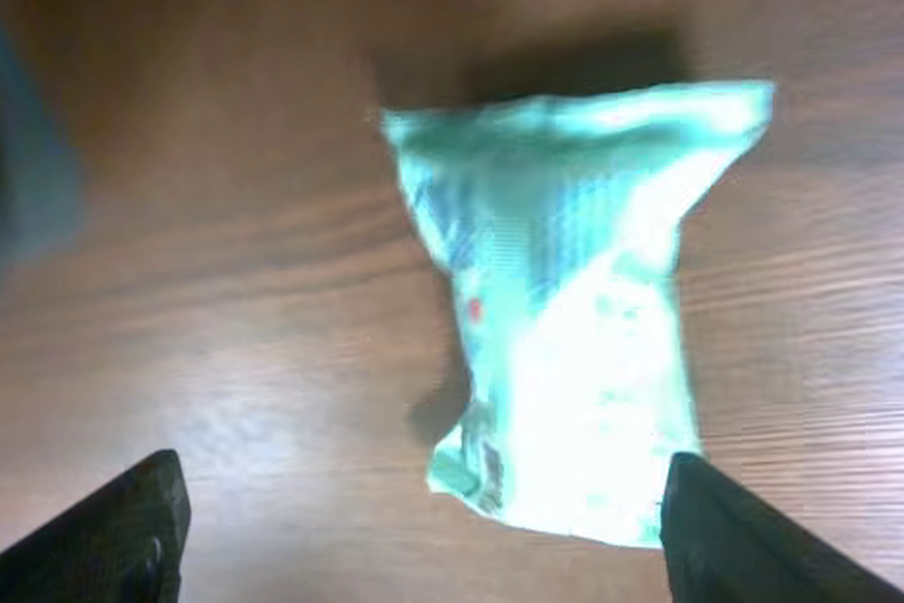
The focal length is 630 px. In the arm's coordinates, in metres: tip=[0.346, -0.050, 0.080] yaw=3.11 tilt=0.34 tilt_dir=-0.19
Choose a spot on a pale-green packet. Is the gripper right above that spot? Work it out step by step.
Pale-green packet: at (576, 352)
Spot straight below the gripper: (505, 328)
Error right in the picture ≈ 0.015 m
Error up in the picture ≈ -0.004 m
Picture right, in the arm's axes = (cos(yaw), sin(yaw)) = (cos(3.11), sin(3.11)) = (-1.000, 0.032)
Picture up, in the arm's axes = (-sin(yaw), cos(yaw)) = (-0.032, -1.000)
Move = error right × picture right + error up × picture up = 0.015 × (-1.000, 0.032) + (-0.004) × (-0.032, -1.000) = (-0.015, 0.004) m
Goal = tip + move = (0.346, -0.050) + (-0.015, 0.004) = (0.331, -0.046) m
Distance to move = √((-0.015)² + 0.004²) = 0.016 m
Lined up (within 0.02 m)? 0.016 < 0.02, so yes
